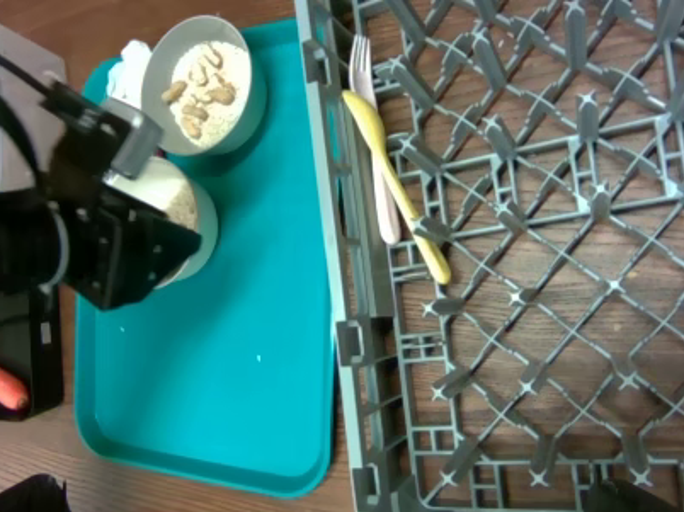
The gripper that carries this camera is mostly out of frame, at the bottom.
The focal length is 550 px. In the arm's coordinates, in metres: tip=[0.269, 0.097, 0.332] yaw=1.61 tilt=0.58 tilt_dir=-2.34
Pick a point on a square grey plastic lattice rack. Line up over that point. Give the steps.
Square grey plastic lattice rack: at (543, 376)
Where the gripper would land: (518, 345)
Gap right in the picture ≈ 0.018 m
Gap up in the picture ≈ -0.016 m
Picture right, in the arm's axes = (cos(yaw), sin(yaw)) = (cos(1.61), sin(1.61)) = (-0.039, 0.999)
Picture up, in the arm's axes = (-sin(yaw), cos(yaw)) = (-0.999, -0.039)
Move = gap right × picture right + gap up × picture up = 0.018 × (-0.039, 0.999) + (-0.016) × (-0.999, -0.039) = (0.015, 0.019) m
Goal = tip + move = (0.269, 0.097) + (0.015, 0.019) = (0.284, 0.116) m
Distance to move = √(0.015² + 0.019²) = 0.024 m
Lined up to begin with (within 0.02 m)? 0.024 ≥ 0.02, so no
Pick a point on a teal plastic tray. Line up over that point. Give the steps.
Teal plastic tray: at (203, 373)
Where the gripper would land: (518, 345)
Gap right in the picture ≈ -0.287 m
Gap up in the picture ≈ -0.041 m
Picture right, in the arm's axes = (cos(yaw), sin(yaw)) = (cos(1.61), sin(1.61)) = (-0.039, 0.999)
Picture up, in the arm's axes = (-sin(yaw), cos(yaw)) = (-0.999, -0.039)
Move = gap right × picture right + gap up × picture up = -0.287 × (-0.039, 0.999) + (-0.041) × (-0.999, -0.039) = (0.052, -0.285) m
Goal = tip + move = (0.269, 0.097) + (0.052, -0.285) = (0.321, -0.188) m
Distance to move = √(0.052² + (-0.285)²) = 0.290 m
Lined up to begin with (within 0.02 m)? 0.290 ≥ 0.02, so no
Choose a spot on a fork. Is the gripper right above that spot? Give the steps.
Fork: at (361, 85)
Where the gripper would land: (518, 345)
Gap right in the picture ≈ -0.113 m
Gap up in the picture ≈ 0.195 m
Picture right, in the arm's axes = (cos(yaw), sin(yaw)) = (cos(1.61), sin(1.61)) = (-0.039, 0.999)
Picture up, in the arm's axes = (-sin(yaw), cos(yaw)) = (-0.999, -0.039)
Move = gap right × picture right + gap up × picture up = -0.113 × (-0.039, 0.999) + 0.195 × (-0.999, -0.039) = (-0.190, -0.120) m
Goal = tip + move = (0.269, 0.097) + (-0.190, -0.120) = (0.079, -0.023) m
Distance to move = √((-0.190)² + (-0.120)²) = 0.225 m
Lined up (within 0.02 m)? 0.225 ≥ 0.02, so no
